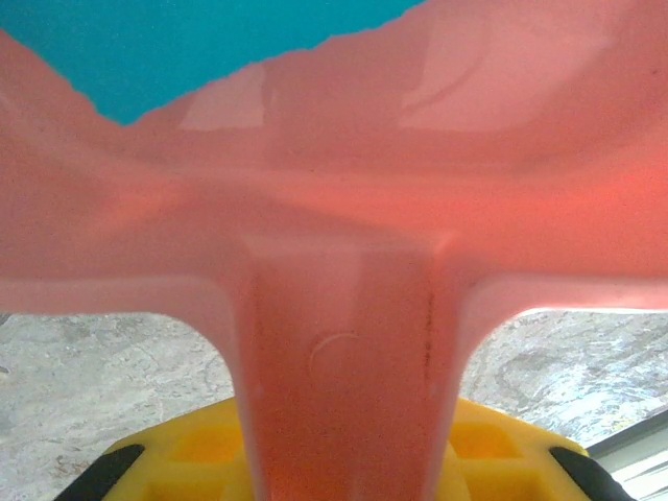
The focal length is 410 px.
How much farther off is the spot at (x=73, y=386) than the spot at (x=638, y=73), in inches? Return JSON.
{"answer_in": 4.0}
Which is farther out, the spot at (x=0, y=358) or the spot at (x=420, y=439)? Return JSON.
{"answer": "spot at (x=0, y=358)"}
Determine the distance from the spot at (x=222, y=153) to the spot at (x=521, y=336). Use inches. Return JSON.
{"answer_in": 5.1}
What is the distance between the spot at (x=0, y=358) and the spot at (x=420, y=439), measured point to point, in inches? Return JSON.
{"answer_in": 6.8}
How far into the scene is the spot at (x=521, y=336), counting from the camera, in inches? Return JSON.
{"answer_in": 5.9}
